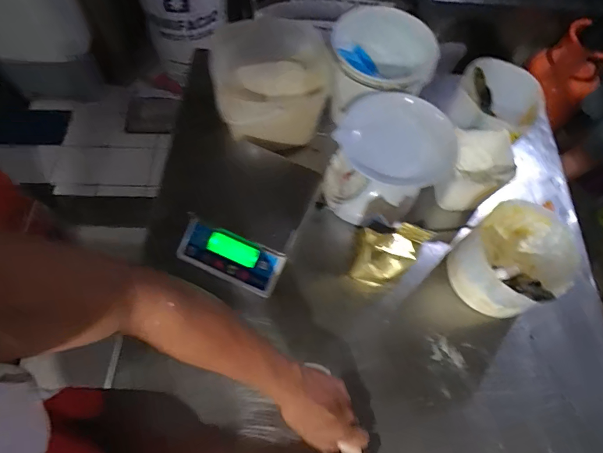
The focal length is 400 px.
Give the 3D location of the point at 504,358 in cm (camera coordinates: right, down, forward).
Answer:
(35.1, 22.9, 68.7)

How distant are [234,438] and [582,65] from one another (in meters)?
1.949

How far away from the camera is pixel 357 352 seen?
689mm

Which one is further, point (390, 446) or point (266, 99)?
point (266, 99)

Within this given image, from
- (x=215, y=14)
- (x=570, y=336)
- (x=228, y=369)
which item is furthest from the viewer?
(x=215, y=14)

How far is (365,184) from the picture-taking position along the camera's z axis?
716mm

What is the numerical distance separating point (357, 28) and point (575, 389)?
75.3cm

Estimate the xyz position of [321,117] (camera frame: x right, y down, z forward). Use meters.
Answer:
(0.042, -0.227, 0.823)

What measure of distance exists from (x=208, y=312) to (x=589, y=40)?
2.198m

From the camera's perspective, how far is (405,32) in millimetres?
789

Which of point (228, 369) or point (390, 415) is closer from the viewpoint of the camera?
point (228, 369)

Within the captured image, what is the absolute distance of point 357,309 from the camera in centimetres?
73.2

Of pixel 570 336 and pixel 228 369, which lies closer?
pixel 228 369

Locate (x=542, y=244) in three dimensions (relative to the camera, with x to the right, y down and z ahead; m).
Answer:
(0.418, 0.032, 0.686)

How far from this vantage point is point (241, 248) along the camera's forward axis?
0.695 m

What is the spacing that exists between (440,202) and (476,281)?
215mm

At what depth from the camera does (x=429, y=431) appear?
63.4 cm

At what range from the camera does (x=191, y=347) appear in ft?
1.468

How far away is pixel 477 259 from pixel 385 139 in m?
0.256

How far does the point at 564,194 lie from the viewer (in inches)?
33.34

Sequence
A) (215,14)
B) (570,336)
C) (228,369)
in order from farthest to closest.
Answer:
(215,14)
(570,336)
(228,369)

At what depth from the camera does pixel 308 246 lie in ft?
2.485

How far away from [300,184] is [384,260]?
0.647 feet
